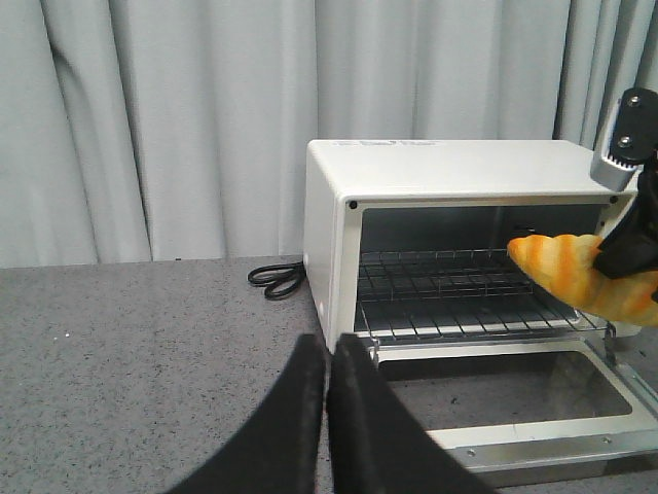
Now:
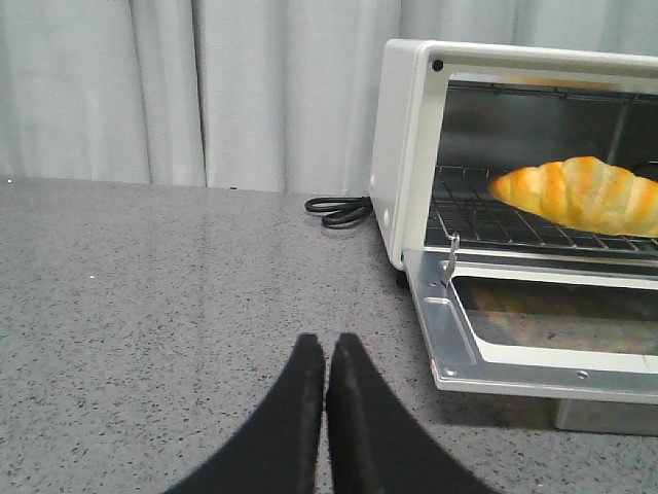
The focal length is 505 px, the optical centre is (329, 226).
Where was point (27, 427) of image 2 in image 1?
out of view
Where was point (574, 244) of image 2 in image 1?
[468, 316]
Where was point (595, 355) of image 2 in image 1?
[481, 430]
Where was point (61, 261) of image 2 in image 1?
[38, 376]
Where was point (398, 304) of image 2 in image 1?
hidden
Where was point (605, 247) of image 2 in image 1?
[491, 315]
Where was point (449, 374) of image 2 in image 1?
hidden
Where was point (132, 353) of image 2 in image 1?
[125, 472]
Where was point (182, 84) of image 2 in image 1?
[122, 174]
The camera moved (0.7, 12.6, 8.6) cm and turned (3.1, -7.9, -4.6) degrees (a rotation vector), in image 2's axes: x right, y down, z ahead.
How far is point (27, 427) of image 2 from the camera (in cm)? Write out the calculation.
In image 1: out of view, so can't triangulate
Depth ≈ 27.1 cm
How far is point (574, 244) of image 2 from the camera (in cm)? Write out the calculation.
In image 1: (468, 316)
Lens distortion: small
With the camera's turn undone = (468, 316) rotated by (-3.1, 7.9, 4.6) degrees = (539, 364)
Disparity in y = 364 - 244 = 120 px
Pixels from centre = 364 - 226 = 138 px
Depth = (focal length × move down - pixels from centre × move ahead) / disparity = (505 × 12.6 - 138 × 8.6) / 120 = (6363 - 1186.8) / 120 = 5176.2 / 120 = 43.1 cm
